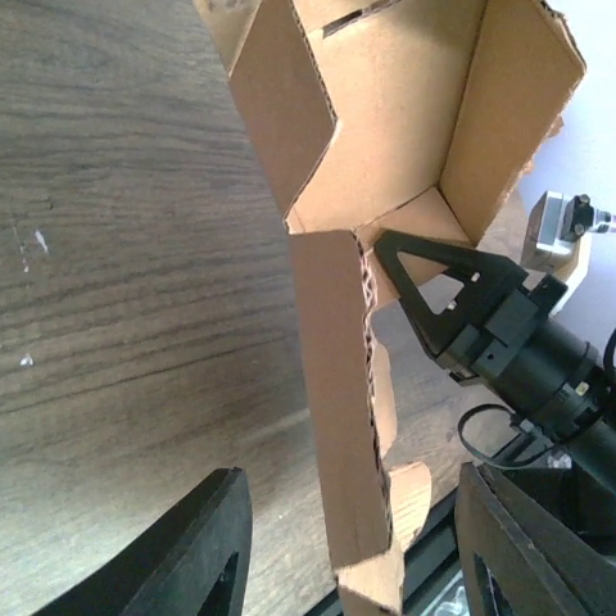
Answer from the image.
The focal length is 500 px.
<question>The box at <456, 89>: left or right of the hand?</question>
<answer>Pretty sure it's right.</answer>
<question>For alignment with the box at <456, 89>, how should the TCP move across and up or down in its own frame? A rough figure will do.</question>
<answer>The gripper should go 5 cm right and 7 cm up.</answer>
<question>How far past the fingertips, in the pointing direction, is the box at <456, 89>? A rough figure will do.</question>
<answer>18 cm.</answer>
